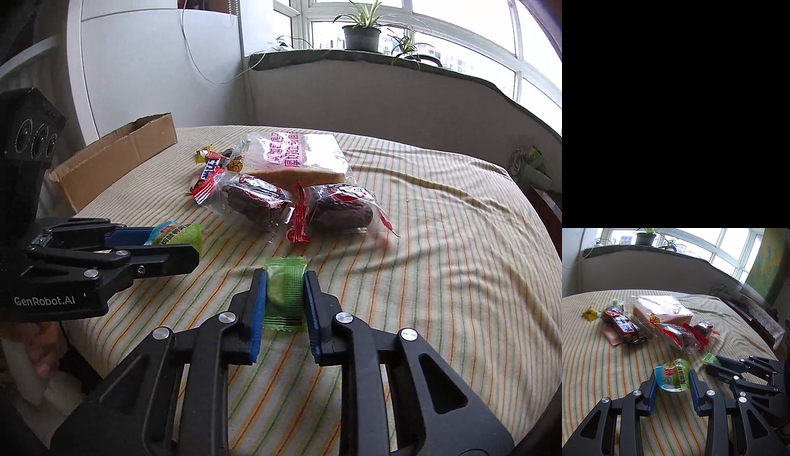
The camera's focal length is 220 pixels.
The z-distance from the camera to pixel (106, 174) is twenty-five centimetres.
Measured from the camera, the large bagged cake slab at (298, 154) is nineteen centimetres away.
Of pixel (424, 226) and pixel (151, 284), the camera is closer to pixel (151, 284).
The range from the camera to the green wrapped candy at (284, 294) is eleven centimetres.
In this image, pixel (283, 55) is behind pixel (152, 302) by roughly forty-nine centimetres.
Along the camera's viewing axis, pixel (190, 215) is nineteen centimetres out.
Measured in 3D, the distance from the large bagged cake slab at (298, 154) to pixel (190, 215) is twelve centimetres.
